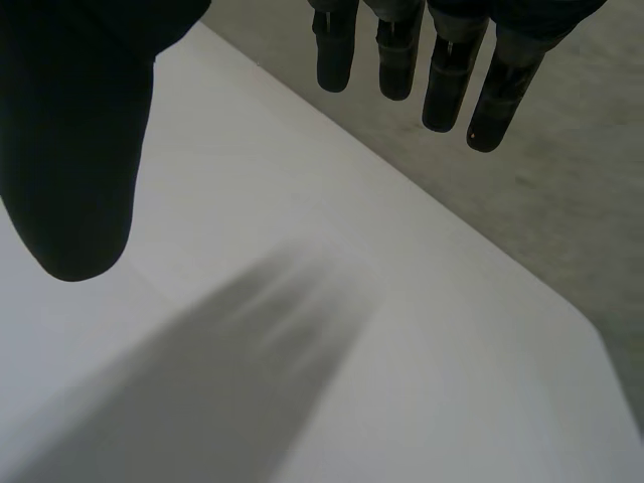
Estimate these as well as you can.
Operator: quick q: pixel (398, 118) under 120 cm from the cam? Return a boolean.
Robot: true
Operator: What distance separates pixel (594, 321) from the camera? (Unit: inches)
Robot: 25.8
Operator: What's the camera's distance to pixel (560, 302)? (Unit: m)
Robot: 0.629
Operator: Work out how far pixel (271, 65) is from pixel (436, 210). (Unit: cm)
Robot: 40.5
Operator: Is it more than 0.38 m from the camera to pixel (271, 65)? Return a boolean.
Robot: true
